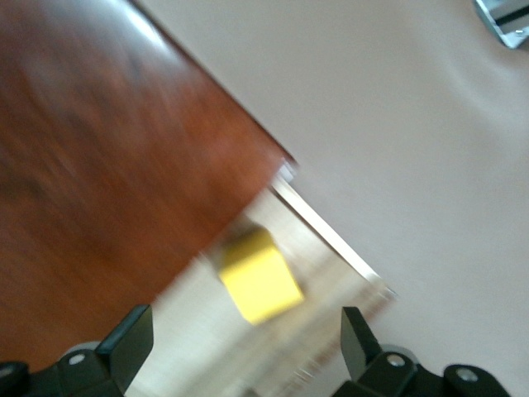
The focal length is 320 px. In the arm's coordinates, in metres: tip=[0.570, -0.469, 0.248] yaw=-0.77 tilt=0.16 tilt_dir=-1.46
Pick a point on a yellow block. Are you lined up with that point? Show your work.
Yellow block: pixel (259, 277)
Where the gripper would land: (240, 261)
Gap right in the picture ≈ 0.015 m
Gap up in the picture ≈ -0.014 m
Picture right, in the arm's axes = (cos(yaw), sin(yaw)) = (cos(-0.77), sin(-0.77)) = (0.718, -0.696)
Picture up, in the arm's axes = (-sin(yaw), cos(yaw)) = (0.696, 0.718)
Move = gap right · picture right + gap up · picture up = 0.015 · (0.718, -0.696) + (-0.014) · (0.696, 0.718) = (0.001, -0.020) m
New position = tip + move = (0.570, -0.469) + (0.001, -0.020) = (0.571, -0.489) m
Length of the move = √(0.001² + (-0.020)²) = 0.02002 m
Lined up (within 0.02 m)? 0.02002 ≥ 0.02, so no
